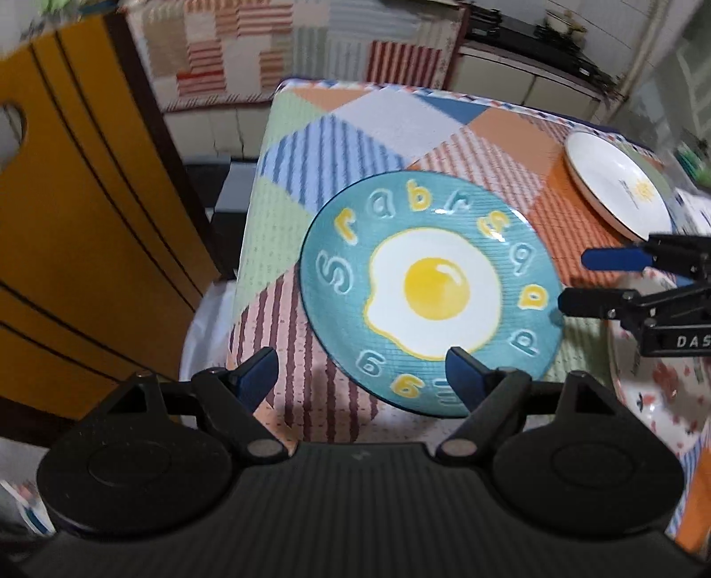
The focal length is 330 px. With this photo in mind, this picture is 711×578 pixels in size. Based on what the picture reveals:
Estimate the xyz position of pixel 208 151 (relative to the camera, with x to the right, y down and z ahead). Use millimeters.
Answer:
(-657, -531, 1266)

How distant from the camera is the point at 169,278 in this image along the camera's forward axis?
409 mm

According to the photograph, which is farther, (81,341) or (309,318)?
(81,341)

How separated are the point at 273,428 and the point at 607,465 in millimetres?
190

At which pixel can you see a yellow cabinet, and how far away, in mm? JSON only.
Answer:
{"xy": [79, 222], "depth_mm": 240}

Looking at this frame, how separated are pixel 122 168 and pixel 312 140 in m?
0.221

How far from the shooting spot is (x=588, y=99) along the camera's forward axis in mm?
1054

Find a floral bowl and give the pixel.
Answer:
(657, 387)

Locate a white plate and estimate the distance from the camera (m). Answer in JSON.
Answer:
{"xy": [617, 182], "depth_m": 0.369}

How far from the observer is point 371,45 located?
94.0 centimetres

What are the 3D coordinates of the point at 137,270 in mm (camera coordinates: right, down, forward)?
(-271, -4, 340)

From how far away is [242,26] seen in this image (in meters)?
0.822

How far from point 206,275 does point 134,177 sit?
0.227m

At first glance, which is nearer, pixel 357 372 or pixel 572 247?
pixel 357 372

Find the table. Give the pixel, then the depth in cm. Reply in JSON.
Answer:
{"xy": [400, 120], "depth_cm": 36.8}

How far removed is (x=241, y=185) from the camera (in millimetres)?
1308

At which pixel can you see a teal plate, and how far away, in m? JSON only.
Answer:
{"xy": [431, 289], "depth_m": 0.246}

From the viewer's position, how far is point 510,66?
3.236 ft

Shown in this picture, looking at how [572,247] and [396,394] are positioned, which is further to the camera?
[572,247]

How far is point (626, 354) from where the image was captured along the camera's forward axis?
0.751 feet

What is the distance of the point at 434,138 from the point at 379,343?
0.259m

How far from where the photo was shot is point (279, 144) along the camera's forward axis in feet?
1.068
